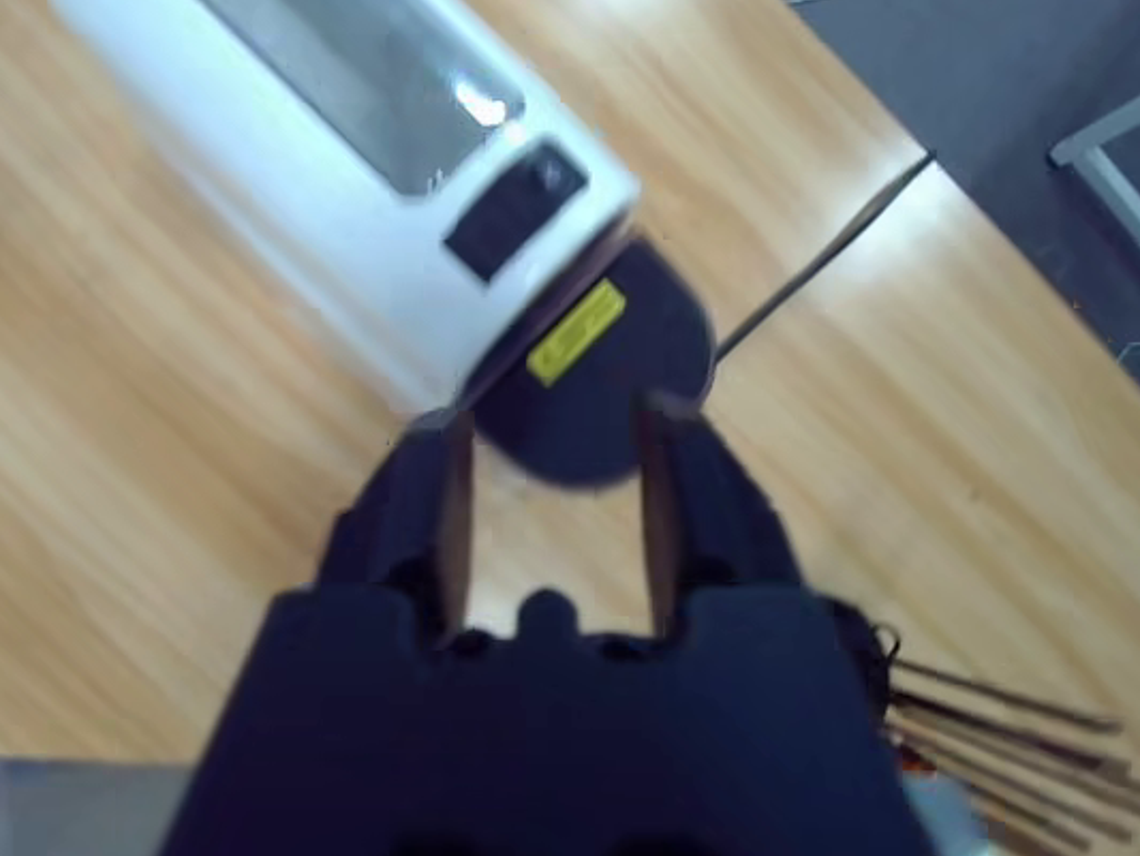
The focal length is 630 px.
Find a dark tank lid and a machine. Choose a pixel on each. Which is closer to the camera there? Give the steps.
Dark tank lid: pixel (591, 356), depth: about 24.3 cm
Machine: pixel (313, 112), depth: about 18.8 cm
Depths: 18.8 < 24.3
Closer: machine
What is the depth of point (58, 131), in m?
0.38
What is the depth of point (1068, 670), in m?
0.46
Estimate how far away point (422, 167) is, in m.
0.19
